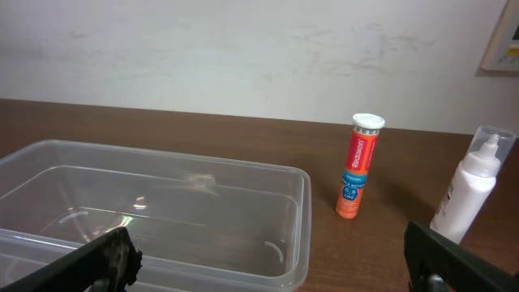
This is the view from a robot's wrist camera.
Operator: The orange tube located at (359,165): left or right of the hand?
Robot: For the orange tube located at (359,165), it's right.
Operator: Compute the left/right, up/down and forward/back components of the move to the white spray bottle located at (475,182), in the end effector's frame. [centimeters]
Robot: Using the gripper's own axes, the move from the fingertips to the white spray bottle located at (475,182) is 21.7 centimeters to the right, 7.1 centimeters down and 15.0 centimeters forward.
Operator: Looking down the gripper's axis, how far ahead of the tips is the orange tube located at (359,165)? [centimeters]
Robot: Around 20.0 centimeters forward.
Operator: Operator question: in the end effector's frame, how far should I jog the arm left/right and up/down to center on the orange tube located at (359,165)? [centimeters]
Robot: The sideways and vertical offset from the gripper's axis to the orange tube located at (359,165) is 11.9 centimeters to the right and 7.9 centimeters down.
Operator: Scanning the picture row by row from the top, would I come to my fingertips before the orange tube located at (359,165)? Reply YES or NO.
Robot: NO.
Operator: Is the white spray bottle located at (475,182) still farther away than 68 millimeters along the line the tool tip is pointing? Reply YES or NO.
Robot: YES
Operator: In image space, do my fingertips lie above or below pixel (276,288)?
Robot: The fingertips appear above pixel (276,288) in the photo.
